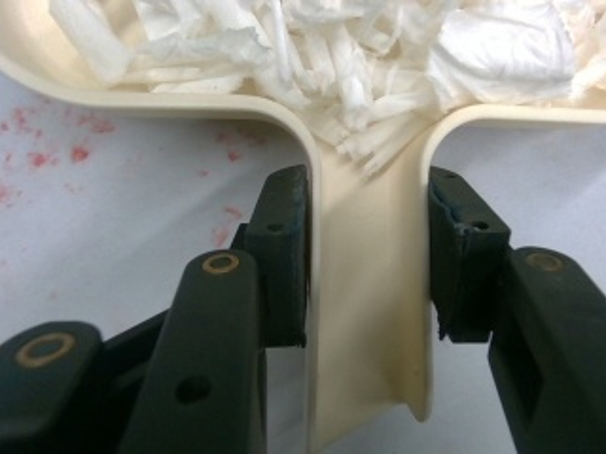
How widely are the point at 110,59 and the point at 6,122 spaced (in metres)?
0.04

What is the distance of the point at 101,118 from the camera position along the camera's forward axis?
111 mm

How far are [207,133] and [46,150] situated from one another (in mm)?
41

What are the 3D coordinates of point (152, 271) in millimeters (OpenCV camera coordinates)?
(-40, 12, 114)

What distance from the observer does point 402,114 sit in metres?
0.10

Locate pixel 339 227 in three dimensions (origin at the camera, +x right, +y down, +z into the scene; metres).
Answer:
(0.009, 0.000, 0.101)

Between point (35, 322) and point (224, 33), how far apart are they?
90mm

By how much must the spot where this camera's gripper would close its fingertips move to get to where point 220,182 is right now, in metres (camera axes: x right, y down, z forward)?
(-0.036, -0.007, 0.005)

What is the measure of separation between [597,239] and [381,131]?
0.07 meters

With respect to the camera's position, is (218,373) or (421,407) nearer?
(218,373)

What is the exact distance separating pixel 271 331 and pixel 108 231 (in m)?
0.06

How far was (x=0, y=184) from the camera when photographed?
11.2 centimetres

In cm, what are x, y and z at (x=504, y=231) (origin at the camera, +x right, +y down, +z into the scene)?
(3.6, 0.1, 7.1)

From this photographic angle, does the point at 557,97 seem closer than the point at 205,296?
No

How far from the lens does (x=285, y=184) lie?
0.296ft

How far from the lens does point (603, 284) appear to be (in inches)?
4.51

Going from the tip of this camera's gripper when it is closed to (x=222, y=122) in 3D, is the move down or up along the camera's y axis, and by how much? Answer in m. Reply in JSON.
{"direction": "up", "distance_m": 0.023}

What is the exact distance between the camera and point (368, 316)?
0.10 m

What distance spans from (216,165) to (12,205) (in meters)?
0.05

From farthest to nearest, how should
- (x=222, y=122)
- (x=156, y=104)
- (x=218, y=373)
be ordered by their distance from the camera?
(x=222, y=122), (x=156, y=104), (x=218, y=373)

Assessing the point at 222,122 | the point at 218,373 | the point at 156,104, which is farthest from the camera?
the point at 222,122

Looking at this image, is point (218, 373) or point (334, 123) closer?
point (218, 373)

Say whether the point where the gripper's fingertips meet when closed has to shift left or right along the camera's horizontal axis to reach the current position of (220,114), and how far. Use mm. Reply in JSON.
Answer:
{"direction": "left", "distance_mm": 33}

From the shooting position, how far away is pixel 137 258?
0.11m

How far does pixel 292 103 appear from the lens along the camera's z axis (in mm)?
98

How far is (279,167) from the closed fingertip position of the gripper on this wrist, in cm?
2.3

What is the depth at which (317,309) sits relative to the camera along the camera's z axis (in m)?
0.09
